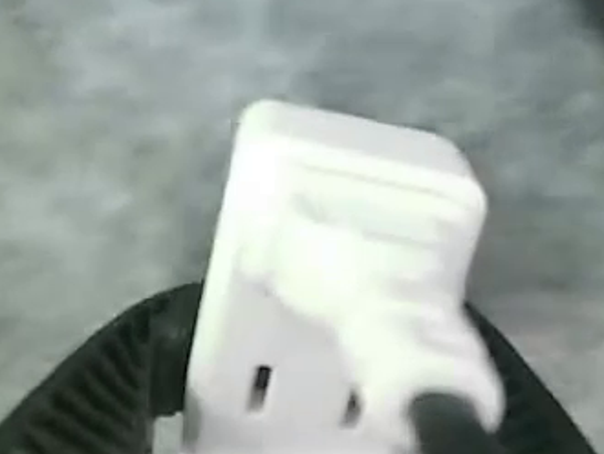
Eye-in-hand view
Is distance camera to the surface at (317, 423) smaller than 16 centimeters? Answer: Yep
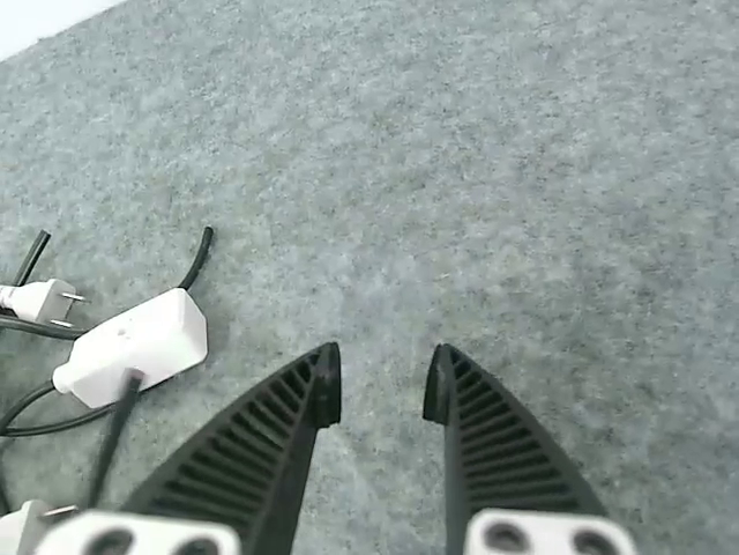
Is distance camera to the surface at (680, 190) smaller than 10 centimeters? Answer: Nope
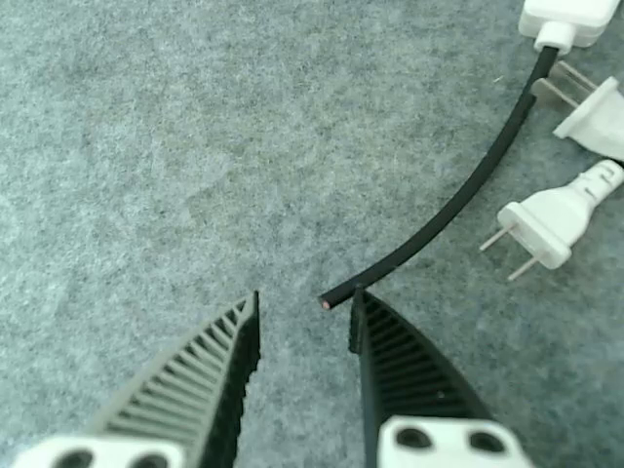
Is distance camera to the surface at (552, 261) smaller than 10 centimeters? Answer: Nope
